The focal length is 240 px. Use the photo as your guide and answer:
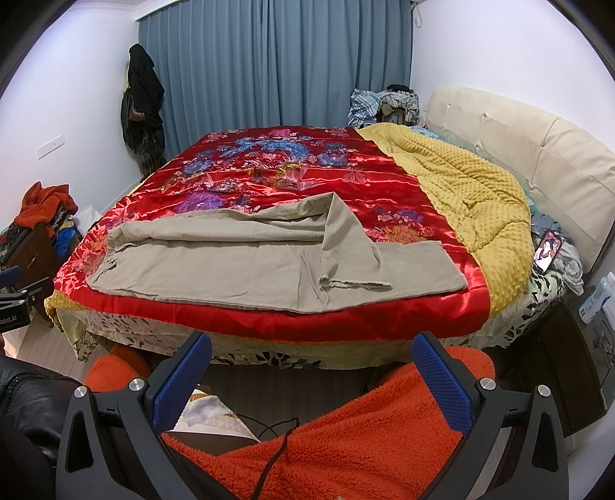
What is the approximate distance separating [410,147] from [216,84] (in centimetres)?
230.3

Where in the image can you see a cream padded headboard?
(538, 154)

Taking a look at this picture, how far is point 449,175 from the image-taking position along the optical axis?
2.719 feet

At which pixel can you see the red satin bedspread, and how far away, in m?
(292, 181), 0.800 m

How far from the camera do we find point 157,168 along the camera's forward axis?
7.746ft

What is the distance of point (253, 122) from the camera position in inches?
91.17

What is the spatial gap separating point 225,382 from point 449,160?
127.9cm

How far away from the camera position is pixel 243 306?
1.277ft

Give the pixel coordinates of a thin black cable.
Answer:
[283,446]

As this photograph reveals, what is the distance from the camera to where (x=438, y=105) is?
49.05 inches

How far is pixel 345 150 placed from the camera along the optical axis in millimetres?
1087

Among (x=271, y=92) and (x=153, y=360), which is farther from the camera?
(x=271, y=92)

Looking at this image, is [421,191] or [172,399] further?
[421,191]

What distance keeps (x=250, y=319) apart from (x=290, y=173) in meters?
0.605

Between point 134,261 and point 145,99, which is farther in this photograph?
point 145,99

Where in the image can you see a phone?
(548,250)

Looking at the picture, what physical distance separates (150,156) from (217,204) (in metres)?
2.498

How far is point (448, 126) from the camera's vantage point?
114.9 cm

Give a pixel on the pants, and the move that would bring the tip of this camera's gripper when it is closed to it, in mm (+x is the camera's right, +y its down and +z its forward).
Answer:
(246, 265), offset (-127, -31, 337)

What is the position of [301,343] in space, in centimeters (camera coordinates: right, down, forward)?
(-1.3, 13.8, 39.5)

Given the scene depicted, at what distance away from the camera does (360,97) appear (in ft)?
6.615

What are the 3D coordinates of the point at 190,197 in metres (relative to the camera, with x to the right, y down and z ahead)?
(-0.399, -0.222, 0.706)

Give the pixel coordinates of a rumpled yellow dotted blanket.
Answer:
(473, 185)
